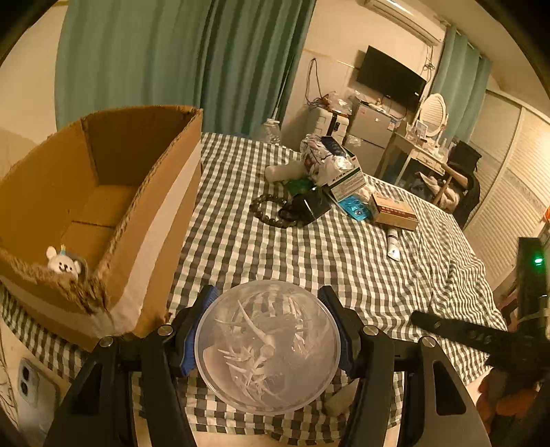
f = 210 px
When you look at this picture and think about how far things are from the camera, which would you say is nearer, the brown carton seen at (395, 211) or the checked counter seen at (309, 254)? The checked counter.
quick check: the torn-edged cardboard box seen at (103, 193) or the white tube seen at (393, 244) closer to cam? The torn-edged cardboard box.
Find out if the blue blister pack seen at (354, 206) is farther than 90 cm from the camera No.
